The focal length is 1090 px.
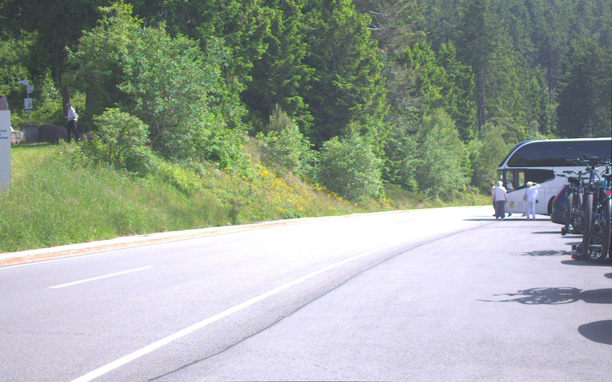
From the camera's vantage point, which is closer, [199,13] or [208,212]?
[208,212]

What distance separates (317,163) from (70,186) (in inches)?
1465

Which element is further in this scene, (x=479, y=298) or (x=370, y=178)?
(x=370, y=178)

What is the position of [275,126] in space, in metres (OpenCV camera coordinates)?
(-1.68, -3.51, 64.09)

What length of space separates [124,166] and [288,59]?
33.3 meters

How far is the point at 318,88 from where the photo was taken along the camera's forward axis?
7423cm

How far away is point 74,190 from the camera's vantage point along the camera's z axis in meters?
33.9

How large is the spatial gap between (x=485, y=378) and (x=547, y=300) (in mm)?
5127

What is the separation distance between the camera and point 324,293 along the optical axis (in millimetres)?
14095

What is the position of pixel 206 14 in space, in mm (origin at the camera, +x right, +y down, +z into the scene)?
(-4873, -8606, 54625)

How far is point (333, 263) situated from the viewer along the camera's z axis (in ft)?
63.9

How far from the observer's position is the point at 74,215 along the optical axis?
102 feet

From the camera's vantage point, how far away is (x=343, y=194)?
64121 millimetres

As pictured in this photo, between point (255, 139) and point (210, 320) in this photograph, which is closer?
point (210, 320)

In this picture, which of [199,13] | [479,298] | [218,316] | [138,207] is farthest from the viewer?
[199,13]

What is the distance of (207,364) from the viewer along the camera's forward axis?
8793mm

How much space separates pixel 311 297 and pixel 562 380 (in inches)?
236

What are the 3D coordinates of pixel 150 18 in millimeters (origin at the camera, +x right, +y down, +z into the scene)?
(-7871, -8576, 55953)

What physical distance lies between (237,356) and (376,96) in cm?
6508

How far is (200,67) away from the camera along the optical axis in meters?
47.3

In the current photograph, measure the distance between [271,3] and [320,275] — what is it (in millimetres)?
58200

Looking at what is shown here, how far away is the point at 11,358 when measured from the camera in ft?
30.2

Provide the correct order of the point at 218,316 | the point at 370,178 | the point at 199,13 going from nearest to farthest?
1. the point at 218,316
2. the point at 199,13
3. the point at 370,178
